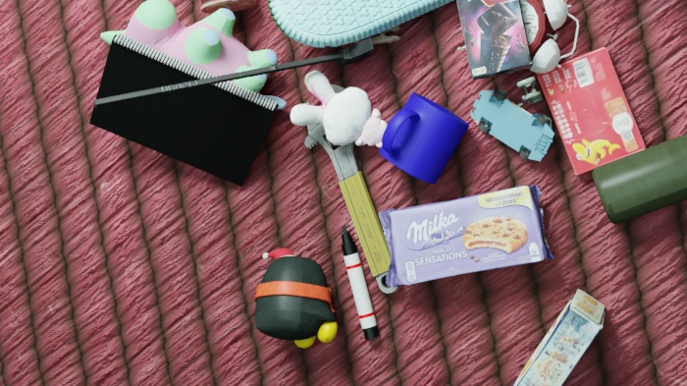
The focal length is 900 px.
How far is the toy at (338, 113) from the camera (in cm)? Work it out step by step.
Edge pixels: (291, 108), (381, 146)
Real size ≈ 12.1 cm
Size in pixels = √((381 − 291)² + (146 − 108)²) = 98 px
Depth = focal length × real size / size in pixels = 900 × 12.1 / 98 = 111.1 cm
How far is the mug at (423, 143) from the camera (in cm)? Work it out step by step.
Edge pixels: (440, 105), (401, 170)
Real size ≈ 9.1 cm
Size in pixels = √((440 − 401)² + (170 − 105)²) = 76 px
Depth = focal length × real size / size in pixels = 900 × 9.1 / 76 = 107.8 cm
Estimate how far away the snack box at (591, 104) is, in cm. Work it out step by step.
Edge pixels: (569, 59), (610, 162)
Real size ≈ 13.3 cm
Size in pixels = √((610 − 569)² + (162 − 59)²) = 111 px
Depth = focal length × real size / size in pixels = 900 × 13.3 / 111 = 107.8 cm
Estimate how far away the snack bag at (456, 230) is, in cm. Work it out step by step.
Edge pixels: (388, 248), (543, 220)
Real size ≈ 19.2 cm
Size in pixels = √((543 − 388)² + (248 − 220)²) = 158 px
Depth = focal length × real size / size in pixels = 900 × 19.2 / 158 = 109.4 cm
